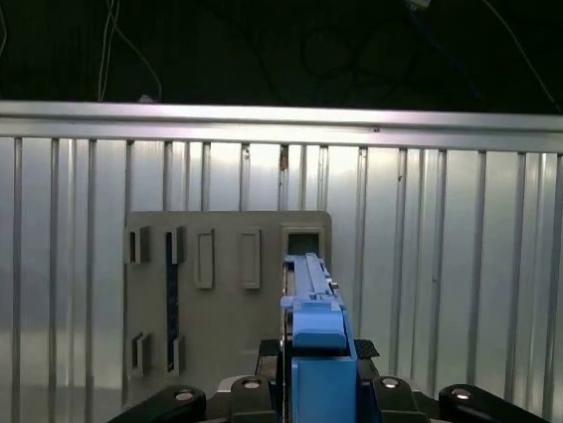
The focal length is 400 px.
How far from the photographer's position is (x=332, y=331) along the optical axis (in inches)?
5.15

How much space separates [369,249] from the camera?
40.0 centimetres

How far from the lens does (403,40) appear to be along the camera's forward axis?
43.42 inches

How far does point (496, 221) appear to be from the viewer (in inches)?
15.46

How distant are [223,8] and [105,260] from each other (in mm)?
950

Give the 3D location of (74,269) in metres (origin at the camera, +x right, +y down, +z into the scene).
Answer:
(-0.219, 0.061, 0.418)

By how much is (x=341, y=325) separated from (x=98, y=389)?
390mm

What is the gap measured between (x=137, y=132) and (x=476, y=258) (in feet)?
1.210

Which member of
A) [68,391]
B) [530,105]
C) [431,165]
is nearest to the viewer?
[431,165]

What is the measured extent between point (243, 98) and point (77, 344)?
2.727 feet

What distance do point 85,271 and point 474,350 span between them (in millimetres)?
412

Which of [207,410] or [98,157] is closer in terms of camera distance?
[207,410]

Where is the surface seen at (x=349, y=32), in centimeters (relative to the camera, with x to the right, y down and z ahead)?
(19.4, -50.9, 110.7)

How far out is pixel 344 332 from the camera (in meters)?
0.134

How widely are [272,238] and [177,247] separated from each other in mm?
92

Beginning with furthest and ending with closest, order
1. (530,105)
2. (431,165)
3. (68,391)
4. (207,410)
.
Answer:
(530,105) → (68,391) → (431,165) → (207,410)

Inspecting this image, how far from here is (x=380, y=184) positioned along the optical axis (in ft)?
1.303

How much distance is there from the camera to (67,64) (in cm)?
113.4

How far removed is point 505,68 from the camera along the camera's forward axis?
42.70 inches

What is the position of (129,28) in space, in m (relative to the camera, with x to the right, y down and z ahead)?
(-0.440, -0.531, 1.135)

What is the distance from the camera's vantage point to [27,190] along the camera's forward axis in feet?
1.358

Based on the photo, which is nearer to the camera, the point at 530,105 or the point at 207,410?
the point at 207,410

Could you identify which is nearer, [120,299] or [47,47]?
[120,299]
